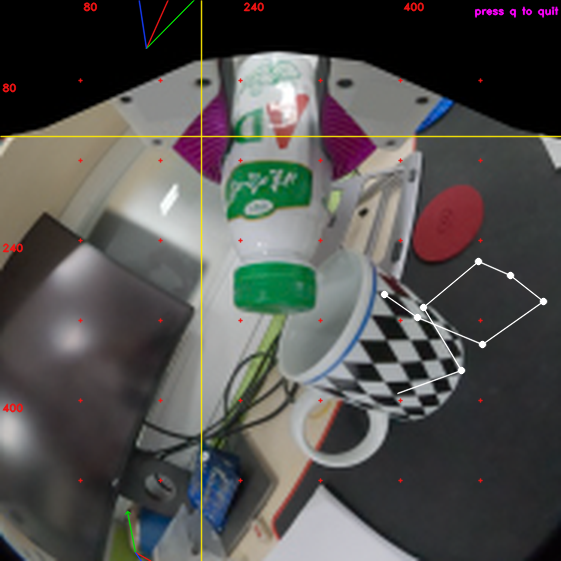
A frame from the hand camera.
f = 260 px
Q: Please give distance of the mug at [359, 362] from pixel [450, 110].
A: 39.3 centimeters
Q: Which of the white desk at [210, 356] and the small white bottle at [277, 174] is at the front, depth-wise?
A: The small white bottle
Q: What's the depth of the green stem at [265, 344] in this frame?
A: 42.7 centimeters
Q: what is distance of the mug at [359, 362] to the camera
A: 10.1 centimeters
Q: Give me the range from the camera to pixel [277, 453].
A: 25.8 centimeters
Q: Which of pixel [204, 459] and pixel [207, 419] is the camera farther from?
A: Pixel [207, 419]
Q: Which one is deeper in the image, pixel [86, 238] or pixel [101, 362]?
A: Pixel [86, 238]
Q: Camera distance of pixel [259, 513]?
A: 20.2 centimeters
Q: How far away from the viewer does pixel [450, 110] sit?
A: 26.0 centimeters
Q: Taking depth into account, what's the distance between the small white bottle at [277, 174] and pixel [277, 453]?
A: 28.8 centimeters
